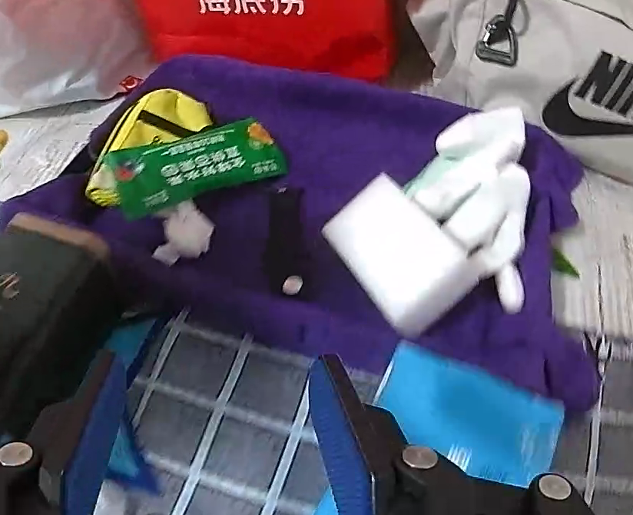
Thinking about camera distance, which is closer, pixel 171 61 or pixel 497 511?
pixel 497 511

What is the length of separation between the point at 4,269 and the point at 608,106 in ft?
1.396

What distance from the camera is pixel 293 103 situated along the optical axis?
14.85 inches

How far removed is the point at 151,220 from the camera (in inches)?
12.40

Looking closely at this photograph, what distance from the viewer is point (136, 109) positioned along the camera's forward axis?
33.3 cm

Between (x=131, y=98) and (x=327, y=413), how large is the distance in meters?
0.349

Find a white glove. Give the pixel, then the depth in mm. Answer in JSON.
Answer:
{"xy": [485, 168], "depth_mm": 268}

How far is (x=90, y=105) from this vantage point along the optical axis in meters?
0.422

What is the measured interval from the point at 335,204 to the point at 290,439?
160mm

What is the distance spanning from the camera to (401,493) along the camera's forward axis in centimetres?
7.6

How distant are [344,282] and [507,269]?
0.099 metres

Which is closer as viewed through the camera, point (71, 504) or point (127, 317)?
point (71, 504)

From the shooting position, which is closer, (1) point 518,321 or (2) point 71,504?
(2) point 71,504

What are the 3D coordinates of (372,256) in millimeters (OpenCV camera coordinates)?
(30, -1, 250)

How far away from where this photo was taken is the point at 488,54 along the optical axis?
32.0cm

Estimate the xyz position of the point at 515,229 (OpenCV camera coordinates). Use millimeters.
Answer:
(120, -16, 265)

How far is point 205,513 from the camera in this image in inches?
8.29

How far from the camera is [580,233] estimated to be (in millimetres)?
311
